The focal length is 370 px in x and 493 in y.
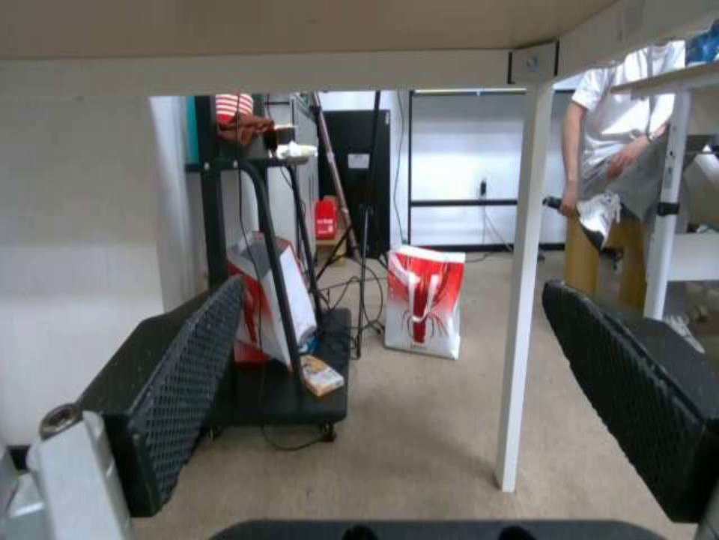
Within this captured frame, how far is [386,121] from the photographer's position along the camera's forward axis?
2.764 m

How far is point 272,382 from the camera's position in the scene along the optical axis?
112.6 cm

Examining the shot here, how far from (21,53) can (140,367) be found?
2.575 feet

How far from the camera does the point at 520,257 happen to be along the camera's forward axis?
749mm

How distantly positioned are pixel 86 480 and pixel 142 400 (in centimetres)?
1.4

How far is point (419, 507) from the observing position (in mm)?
832

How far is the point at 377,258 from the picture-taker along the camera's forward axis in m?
2.968

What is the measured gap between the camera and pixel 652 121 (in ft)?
5.385

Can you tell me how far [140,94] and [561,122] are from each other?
9.836 ft

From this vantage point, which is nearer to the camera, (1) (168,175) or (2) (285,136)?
(1) (168,175)

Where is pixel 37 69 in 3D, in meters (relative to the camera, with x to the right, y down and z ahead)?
(-0.579, -0.272, 0.648)

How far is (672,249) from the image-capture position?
3.966ft

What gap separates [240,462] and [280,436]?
0.402ft

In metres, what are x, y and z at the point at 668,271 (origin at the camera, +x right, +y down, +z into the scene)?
(1.024, -0.002, 1.205)

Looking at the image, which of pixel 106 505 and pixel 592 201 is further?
pixel 592 201

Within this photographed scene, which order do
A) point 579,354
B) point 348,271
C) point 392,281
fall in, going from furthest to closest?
point 348,271, point 392,281, point 579,354

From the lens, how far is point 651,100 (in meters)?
1.657

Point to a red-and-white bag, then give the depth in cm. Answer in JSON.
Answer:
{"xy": [425, 302], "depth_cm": 140.4}
